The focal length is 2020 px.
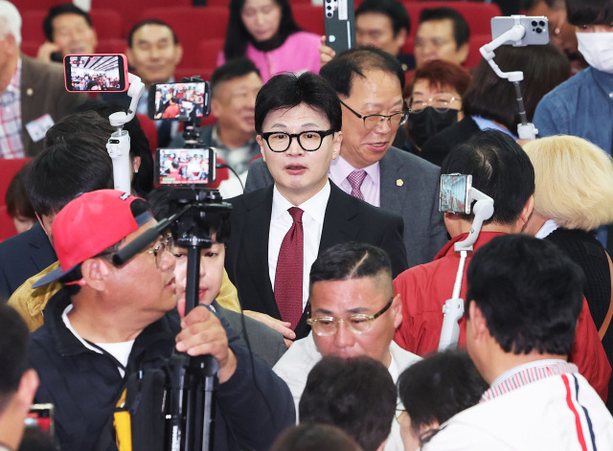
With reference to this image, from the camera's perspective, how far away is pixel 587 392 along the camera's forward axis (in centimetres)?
409

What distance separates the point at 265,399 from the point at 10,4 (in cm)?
739

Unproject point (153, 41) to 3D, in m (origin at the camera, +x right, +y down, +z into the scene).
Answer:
(-1.02, -1.23, 13.50)

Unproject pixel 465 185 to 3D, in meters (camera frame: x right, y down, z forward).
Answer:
(0.43, -0.11, 5.47)

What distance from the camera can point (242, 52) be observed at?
42.2 feet

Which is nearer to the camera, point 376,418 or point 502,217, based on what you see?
point 376,418

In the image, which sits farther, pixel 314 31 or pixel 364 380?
pixel 314 31

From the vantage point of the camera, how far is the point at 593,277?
244 inches

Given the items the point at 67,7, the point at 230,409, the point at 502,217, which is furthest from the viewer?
the point at 67,7

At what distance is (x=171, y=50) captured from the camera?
13.6 meters

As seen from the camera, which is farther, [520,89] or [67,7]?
[67,7]

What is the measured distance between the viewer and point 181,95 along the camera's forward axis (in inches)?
179

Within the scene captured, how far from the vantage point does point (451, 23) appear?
43.0ft

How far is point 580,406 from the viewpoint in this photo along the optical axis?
13.2 feet

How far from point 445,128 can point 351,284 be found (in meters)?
3.39

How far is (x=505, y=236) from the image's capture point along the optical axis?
4.48 meters

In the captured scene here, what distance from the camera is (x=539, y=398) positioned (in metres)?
3.99

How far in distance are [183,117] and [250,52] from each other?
8443 mm

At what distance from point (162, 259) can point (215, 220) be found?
0.81 metres

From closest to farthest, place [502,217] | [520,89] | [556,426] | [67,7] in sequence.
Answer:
[556,426]
[502,217]
[520,89]
[67,7]

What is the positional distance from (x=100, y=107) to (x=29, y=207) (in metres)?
0.86

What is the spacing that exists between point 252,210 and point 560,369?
265cm

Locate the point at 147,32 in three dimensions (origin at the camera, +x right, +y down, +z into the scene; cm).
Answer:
(-106, -130, 1357)
